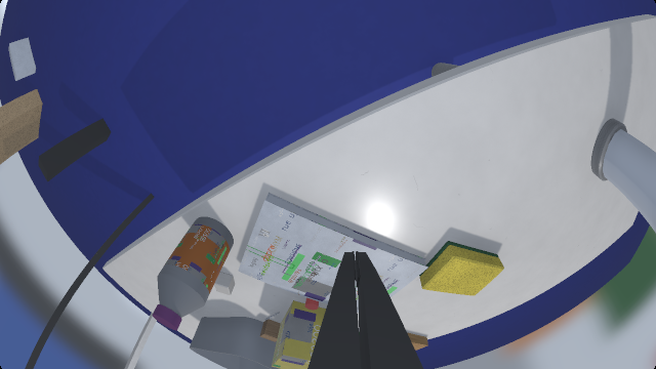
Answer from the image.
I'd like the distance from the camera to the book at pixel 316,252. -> 25.6 cm
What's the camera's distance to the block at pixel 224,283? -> 30.8 cm
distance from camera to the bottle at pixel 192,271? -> 19.9 cm
